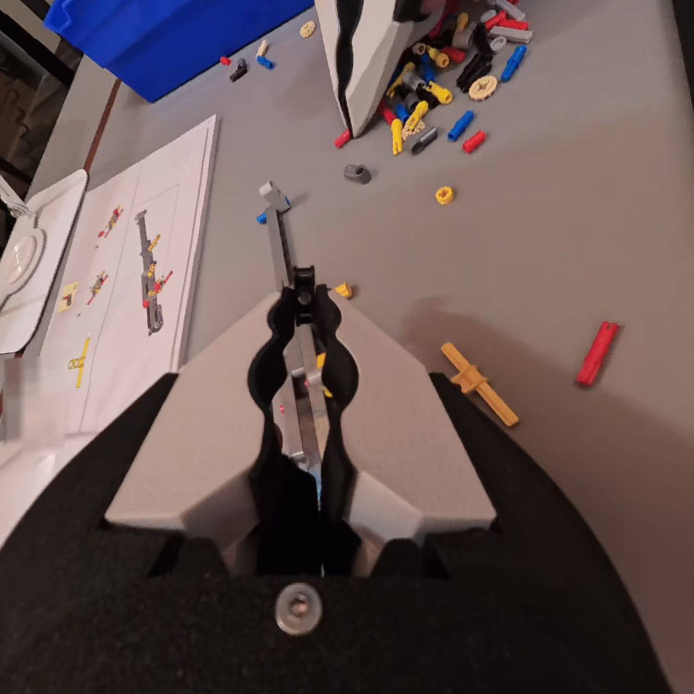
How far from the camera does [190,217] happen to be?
0.284 meters

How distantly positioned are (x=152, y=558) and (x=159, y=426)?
1.11 inches

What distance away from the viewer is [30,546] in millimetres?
55

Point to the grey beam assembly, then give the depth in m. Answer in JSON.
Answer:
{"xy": [277, 227], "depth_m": 0.231}

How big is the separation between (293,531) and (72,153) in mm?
554

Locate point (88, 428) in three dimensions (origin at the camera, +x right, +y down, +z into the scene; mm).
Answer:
(-186, 58, 259)

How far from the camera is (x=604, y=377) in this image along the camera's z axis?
14.4 cm

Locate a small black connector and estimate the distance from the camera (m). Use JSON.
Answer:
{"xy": [304, 283], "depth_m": 0.142}

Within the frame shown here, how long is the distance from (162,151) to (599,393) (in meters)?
0.378

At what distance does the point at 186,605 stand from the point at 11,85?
4809 millimetres

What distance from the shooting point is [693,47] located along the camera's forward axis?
0.157 meters

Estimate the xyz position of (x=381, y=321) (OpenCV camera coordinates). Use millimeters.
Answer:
(15, -12, 189)

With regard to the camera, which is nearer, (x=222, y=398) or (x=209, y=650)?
(x=209, y=650)

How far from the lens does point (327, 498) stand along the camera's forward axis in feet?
0.552

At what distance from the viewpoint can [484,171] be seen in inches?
7.44

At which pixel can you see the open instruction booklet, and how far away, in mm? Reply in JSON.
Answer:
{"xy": [143, 257], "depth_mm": 299}

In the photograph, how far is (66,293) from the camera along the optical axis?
34.1cm

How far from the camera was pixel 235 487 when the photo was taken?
0.067m

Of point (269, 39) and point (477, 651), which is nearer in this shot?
point (477, 651)

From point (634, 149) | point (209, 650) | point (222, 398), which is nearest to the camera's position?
point (209, 650)
